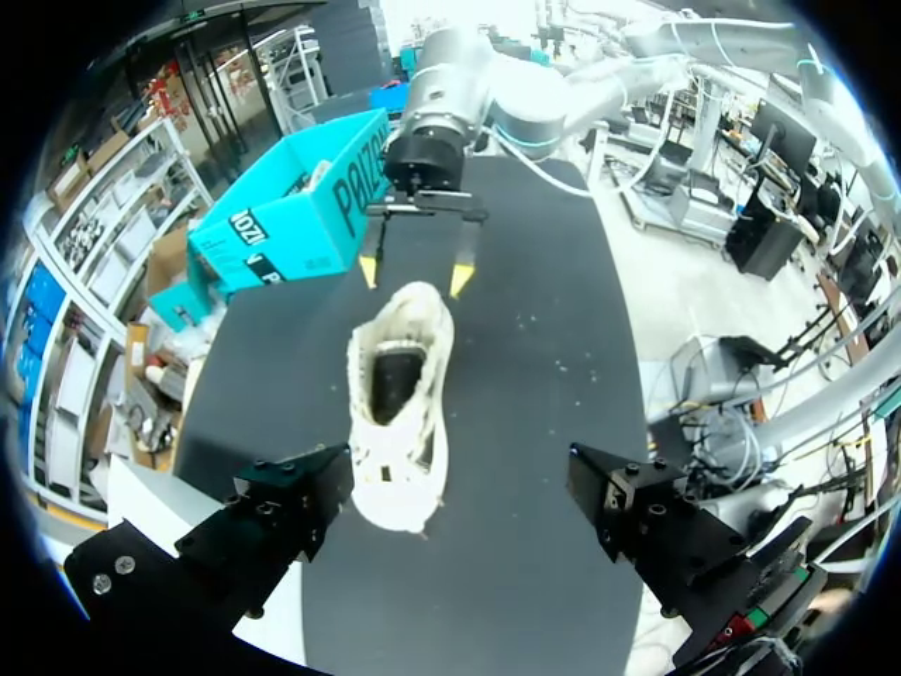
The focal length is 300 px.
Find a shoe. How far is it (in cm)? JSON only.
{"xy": [399, 352], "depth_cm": 27.2}
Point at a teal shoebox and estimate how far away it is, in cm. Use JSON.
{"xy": [289, 221], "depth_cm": 33.7}
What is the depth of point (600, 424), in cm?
29.4
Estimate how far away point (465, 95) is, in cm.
24.2
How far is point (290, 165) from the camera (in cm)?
57.2
